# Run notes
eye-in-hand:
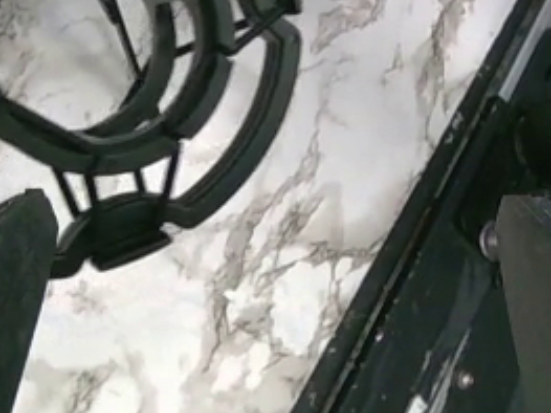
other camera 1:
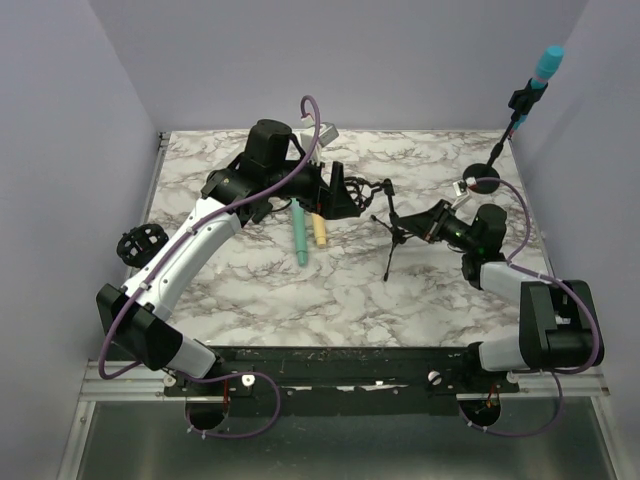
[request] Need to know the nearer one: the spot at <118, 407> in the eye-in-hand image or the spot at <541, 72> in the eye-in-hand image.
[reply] the spot at <118, 407> in the eye-in-hand image
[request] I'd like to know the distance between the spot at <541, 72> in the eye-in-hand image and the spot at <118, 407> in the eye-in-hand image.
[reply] 39 cm
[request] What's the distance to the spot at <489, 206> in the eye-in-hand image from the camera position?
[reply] 58 cm
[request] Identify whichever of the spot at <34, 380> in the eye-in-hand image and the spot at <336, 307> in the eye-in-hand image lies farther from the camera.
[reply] the spot at <336, 307> in the eye-in-hand image
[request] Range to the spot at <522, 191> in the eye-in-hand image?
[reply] 59 cm
